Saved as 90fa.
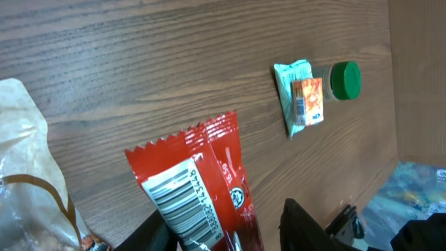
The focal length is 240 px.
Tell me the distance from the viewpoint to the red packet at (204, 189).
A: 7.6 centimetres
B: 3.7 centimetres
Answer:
A
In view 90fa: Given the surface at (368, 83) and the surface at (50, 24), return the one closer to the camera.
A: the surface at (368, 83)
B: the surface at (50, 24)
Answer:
B
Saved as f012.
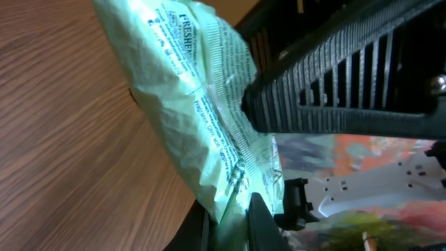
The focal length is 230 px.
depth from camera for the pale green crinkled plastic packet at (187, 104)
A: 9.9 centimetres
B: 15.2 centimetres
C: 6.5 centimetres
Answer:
C
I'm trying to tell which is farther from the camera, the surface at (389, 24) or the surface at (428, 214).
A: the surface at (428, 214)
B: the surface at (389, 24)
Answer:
A
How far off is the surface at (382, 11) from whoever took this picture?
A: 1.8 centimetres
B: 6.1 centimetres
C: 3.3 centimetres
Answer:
B
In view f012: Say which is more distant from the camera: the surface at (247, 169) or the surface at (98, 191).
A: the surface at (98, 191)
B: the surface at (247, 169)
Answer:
A
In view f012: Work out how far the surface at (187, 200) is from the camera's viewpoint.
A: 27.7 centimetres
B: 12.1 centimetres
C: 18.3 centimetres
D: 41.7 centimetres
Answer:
D
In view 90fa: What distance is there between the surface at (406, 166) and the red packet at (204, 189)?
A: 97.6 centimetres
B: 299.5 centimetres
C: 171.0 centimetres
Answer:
A
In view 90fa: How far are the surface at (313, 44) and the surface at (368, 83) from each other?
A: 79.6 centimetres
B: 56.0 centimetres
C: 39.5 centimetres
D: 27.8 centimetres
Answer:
D
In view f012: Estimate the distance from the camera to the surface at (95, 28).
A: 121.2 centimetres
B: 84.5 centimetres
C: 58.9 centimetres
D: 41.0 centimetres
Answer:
D
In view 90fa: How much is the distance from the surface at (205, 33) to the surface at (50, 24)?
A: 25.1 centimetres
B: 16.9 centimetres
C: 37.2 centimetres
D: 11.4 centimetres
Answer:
B
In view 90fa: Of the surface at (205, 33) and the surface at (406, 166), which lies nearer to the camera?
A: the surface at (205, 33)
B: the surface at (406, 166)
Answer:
A
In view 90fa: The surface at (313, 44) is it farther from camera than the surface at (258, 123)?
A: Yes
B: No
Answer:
A
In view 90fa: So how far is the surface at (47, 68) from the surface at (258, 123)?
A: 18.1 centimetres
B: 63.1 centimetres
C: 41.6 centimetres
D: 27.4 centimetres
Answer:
D
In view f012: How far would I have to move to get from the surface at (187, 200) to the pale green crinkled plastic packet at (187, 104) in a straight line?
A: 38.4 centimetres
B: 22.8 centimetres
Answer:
A
